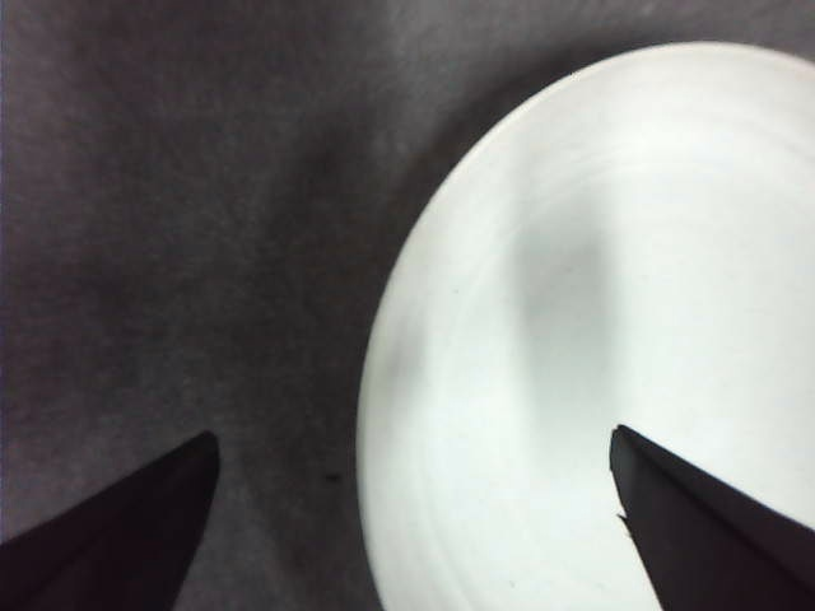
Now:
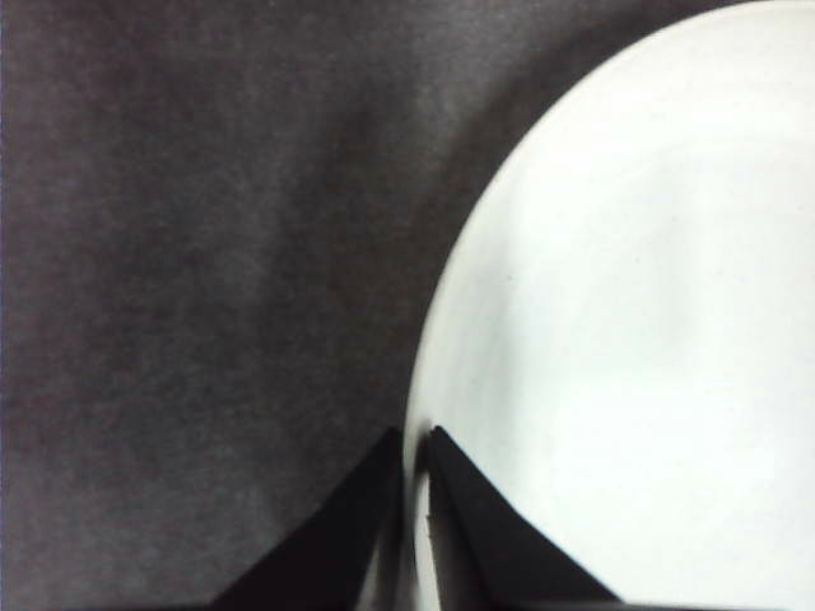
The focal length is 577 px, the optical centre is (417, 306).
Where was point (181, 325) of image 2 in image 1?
[175, 344]
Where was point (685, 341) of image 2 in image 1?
[621, 340]
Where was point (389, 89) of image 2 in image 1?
[348, 135]
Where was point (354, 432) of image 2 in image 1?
[331, 433]
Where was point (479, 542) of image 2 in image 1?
on the gripper
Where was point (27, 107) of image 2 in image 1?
[38, 164]
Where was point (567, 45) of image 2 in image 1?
[500, 91]
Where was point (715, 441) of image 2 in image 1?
[654, 428]
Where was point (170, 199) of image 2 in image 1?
[162, 236]
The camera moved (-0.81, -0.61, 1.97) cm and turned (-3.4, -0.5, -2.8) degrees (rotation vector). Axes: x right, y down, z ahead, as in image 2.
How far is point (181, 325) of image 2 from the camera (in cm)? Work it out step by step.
Same point in image 1: (175, 344)
Lens distortion: small
With the camera's turn undone = (175, 344) rotated by (3.4, 0.5, 2.8) degrees = (181, 298)
Shift in y = 298 - 325 = -27 px
Pixels from centre = 298 - 306 = -8 px
Depth = (focal length * move down - pixels from centre * move ahead) / shift = (577 * (-0.61) - (-8) * 1.97) / (-27) = (-351.97 - (-15.76)) / (-27) = -336.21 / (-27) = 12.5 cm
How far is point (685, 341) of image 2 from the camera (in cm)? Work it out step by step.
Same point in image 1: (621, 340)
Lens distortion: small
With the camera's turn undone = (621, 340) rotated by (3.4, 0.5, 2.8) degrees = (625, 316)
Shift in x = 625 - 685 = -60 px
Pixels from centre = 625 - 417 = 208 px
Depth = (focal length * move right - pixels from centre * move ahead) / shift = (577 * (-0.81) - 208 * 1.97) / (-60) = (-467.37 - 409.76) / (-60) = -877.13 / (-60) = 14.6 cm
